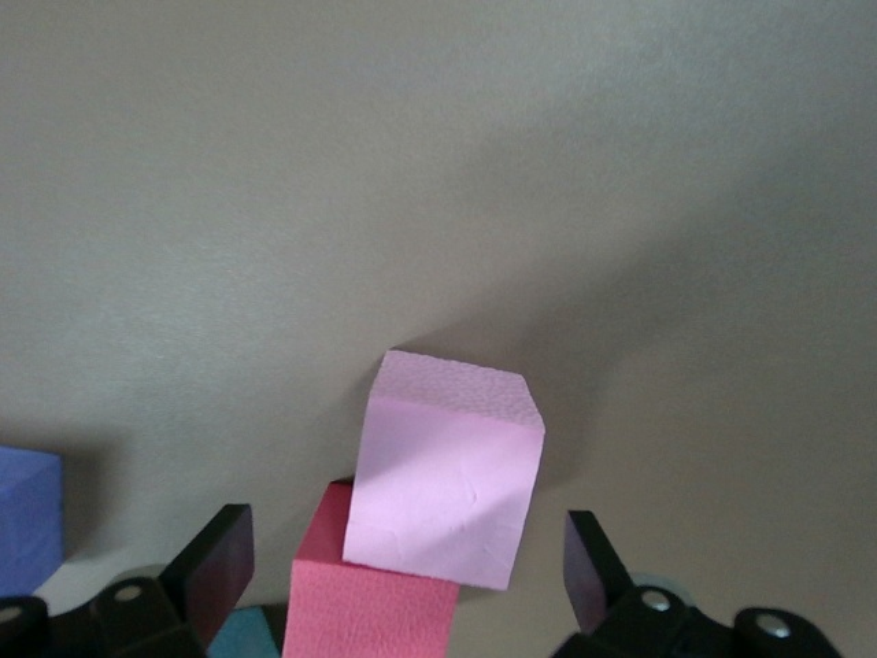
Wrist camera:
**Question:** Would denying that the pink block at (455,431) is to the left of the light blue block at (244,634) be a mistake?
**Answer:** no

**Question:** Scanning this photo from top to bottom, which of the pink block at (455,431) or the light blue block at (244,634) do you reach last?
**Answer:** the light blue block

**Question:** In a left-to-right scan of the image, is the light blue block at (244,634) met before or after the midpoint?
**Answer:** before

